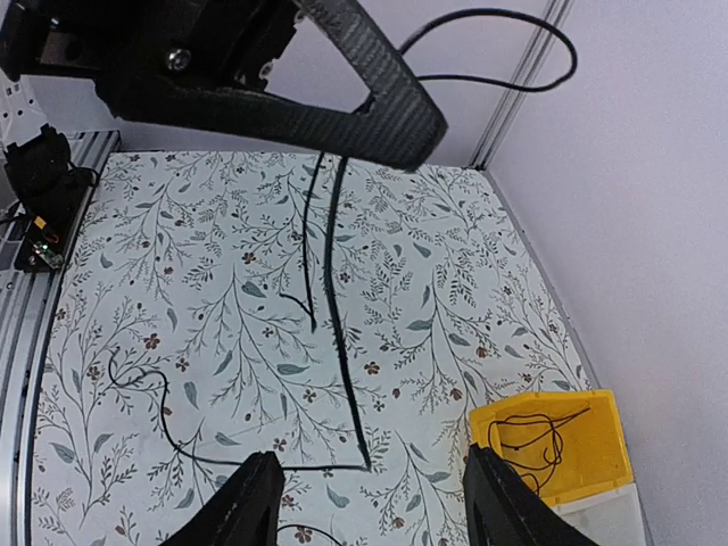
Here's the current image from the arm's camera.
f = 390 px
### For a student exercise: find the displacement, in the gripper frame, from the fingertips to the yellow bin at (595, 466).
Right 0.273 meters, down 0.279 meters and forward 0.167 meters.

